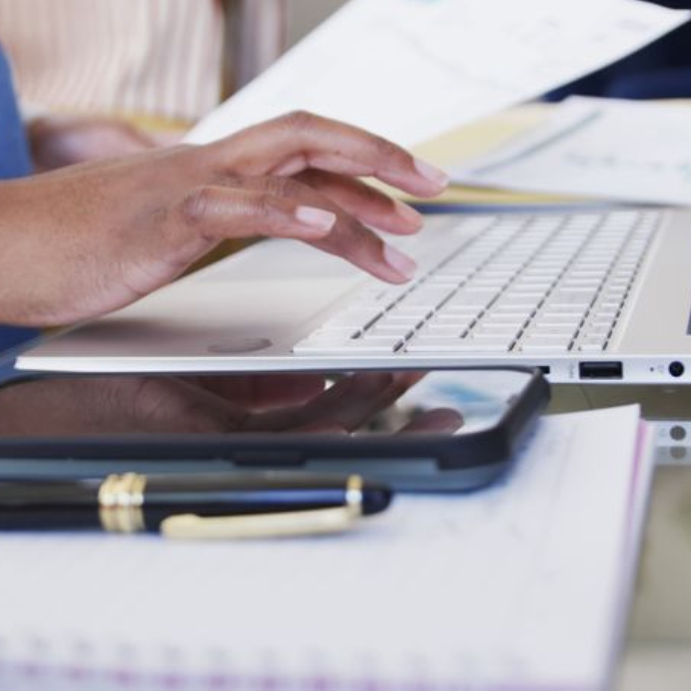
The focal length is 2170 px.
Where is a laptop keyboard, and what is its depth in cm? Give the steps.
Pixel: (503, 293)
Edges: (293, 348), (644, 254)
Size in pixels = √((644 − 293)² + (348 − 254)²) = 363 px
True size ≈ 12.5 cm
Depth = focal length × true size ÷ size in pixels = 2170 × 12.5 ÷ 363 = 74.7 cm
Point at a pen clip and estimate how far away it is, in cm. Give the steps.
Pixel: (271, 521)
Edges: (161, 533), (360, 509)
Size in pixels = √((360 − 161)² + (533 − 509)²) = 200 px
True size ≈ 4.1 cm
Depth = focal length × true size ÷ size in pixels = 2170 × 4.1 ÷ 200 = 44.5 cm
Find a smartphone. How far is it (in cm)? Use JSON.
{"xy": [234, 424], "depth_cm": 51.5}
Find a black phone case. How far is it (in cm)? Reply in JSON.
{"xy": [240, 442], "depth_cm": 47.8}
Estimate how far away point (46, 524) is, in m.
0.455
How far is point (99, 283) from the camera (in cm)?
67.6
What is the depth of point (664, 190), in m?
1.094
